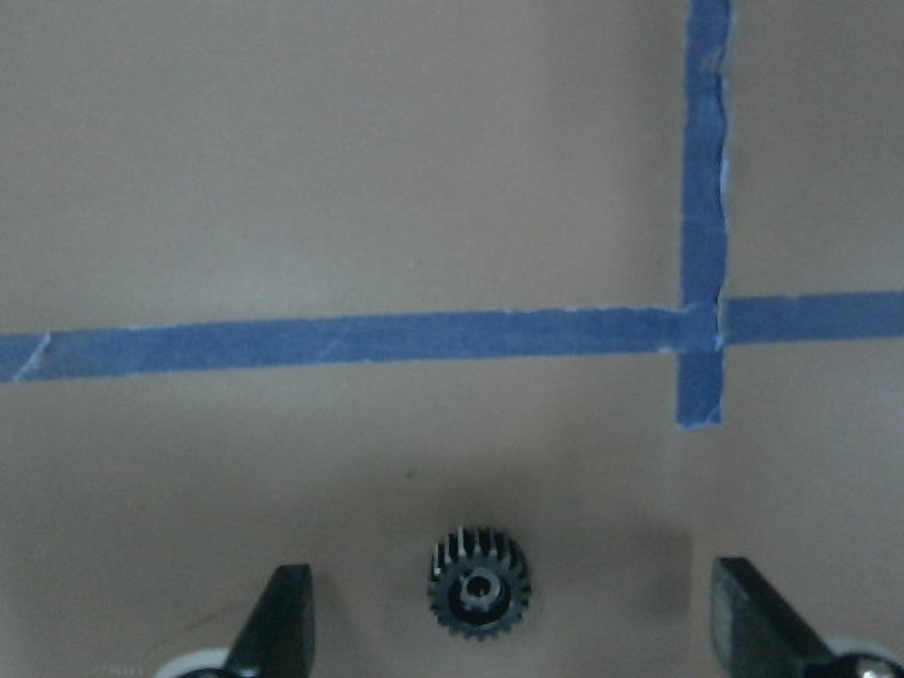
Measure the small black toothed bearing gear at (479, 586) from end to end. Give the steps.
Real size ≈ 2.3 cm
Endpoints: (479, 528), (479, 639)
Size in pixels = 639 − 528 = 111 px
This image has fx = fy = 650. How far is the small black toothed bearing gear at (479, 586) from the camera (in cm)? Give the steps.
Distance from the camera = focal length × real size ÷ size in pixels = 650 × 2.3 ÷ 111 = 13.5 cm
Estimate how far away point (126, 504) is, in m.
0.142
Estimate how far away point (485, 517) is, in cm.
14.4
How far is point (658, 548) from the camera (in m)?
0.146
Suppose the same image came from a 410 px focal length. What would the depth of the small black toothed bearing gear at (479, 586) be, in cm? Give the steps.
Distance from the camera = focal length × real size ÷ size in pixels = 410 × 2.3 ÷ 111 = 8.5 cm
